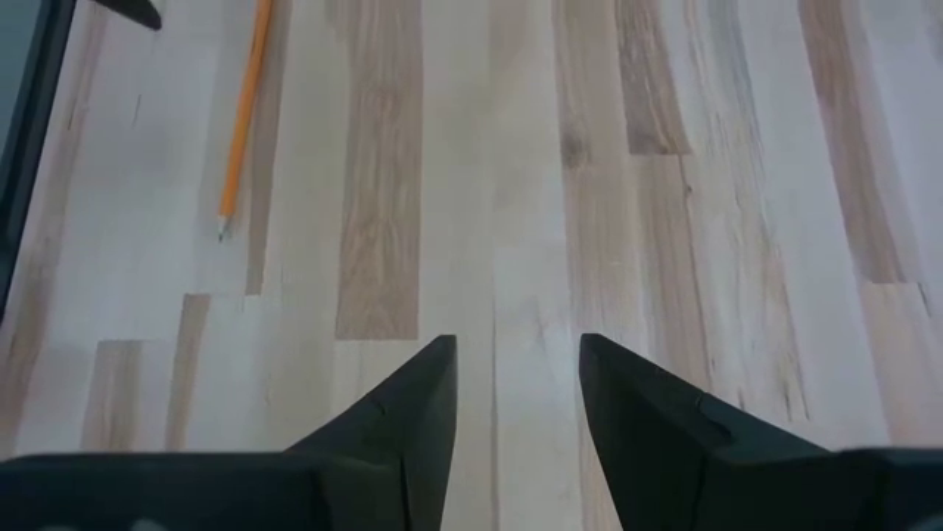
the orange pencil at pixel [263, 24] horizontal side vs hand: left
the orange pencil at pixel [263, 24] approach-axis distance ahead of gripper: 0.256 m
